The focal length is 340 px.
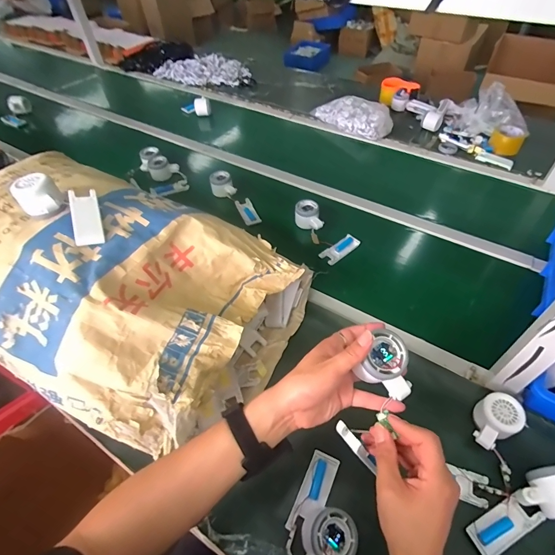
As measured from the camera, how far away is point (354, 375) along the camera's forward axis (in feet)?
1.413

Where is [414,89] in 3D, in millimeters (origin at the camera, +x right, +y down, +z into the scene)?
(553, -759, 1345)

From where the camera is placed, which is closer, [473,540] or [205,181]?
[473,540]

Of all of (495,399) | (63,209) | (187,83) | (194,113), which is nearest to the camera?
(495,399)

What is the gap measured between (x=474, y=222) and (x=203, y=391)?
1151 mm

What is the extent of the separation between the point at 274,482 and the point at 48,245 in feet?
1.624

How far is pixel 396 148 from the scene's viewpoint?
1.158 metres

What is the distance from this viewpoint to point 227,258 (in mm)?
595

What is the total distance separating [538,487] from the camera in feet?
1.497

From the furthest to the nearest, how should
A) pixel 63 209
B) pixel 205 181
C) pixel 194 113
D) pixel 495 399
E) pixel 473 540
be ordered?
pixel 194 113, pixel 205 181, pixel 63 209, pixel 495 399, pixel 473 540

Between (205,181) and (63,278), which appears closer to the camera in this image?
(63,278)

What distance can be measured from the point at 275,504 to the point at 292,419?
7.90 inches

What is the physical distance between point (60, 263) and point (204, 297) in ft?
0.708

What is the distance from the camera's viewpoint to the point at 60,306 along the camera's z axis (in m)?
0.494

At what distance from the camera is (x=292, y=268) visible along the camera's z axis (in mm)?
608

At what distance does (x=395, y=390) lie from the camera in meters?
0.403

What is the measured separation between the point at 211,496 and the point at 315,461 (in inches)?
7.46

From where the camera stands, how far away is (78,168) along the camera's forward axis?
75.3 cm

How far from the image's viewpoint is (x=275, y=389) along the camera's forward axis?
15.61 inches

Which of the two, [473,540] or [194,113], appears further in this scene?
[194,113]

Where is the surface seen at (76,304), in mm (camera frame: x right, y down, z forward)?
(-275, 36, 485)

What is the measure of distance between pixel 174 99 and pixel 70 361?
1.377 metres

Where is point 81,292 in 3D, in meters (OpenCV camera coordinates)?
(-0.273, 0.019, 0.494)
